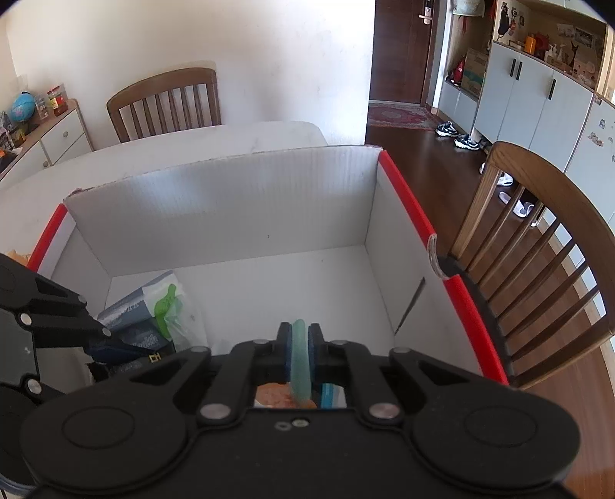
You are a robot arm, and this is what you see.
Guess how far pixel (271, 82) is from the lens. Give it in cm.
95.5 centimeters

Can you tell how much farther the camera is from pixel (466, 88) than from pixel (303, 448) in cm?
173.8 centimeters

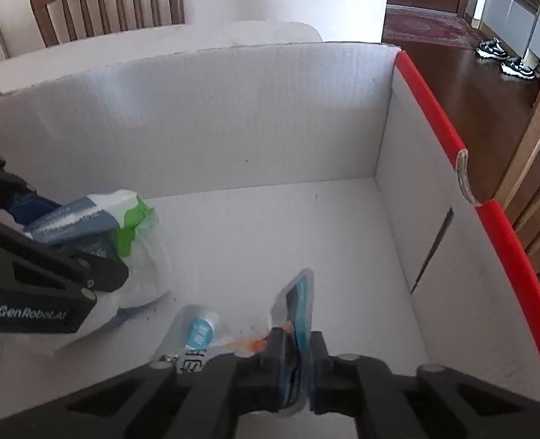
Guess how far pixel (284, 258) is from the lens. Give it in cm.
23.8 centimeters

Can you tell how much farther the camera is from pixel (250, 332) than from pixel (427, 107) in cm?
3.7 centimeters

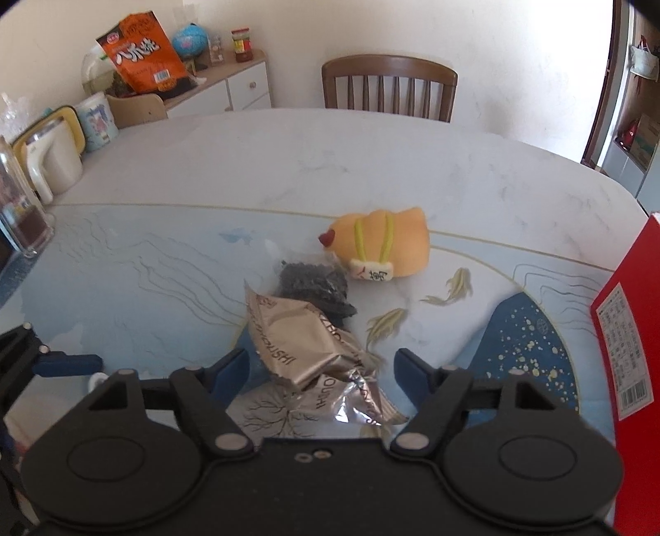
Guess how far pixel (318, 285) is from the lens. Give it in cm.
19.1 centimeters

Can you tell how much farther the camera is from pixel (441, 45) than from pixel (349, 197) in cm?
44.7 centimeters

